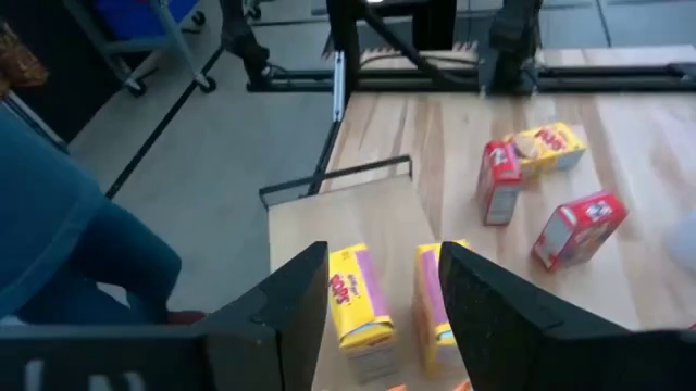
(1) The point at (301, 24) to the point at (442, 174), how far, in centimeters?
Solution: 298.2 centimeters
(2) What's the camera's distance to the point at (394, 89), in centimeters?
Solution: 84.2 centimeters
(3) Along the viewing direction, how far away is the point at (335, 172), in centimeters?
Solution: 45.7 centimeters
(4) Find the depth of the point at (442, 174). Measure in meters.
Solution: 0.666 meters
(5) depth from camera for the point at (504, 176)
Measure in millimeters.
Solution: 488 millimeters
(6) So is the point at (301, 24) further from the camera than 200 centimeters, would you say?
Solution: yep
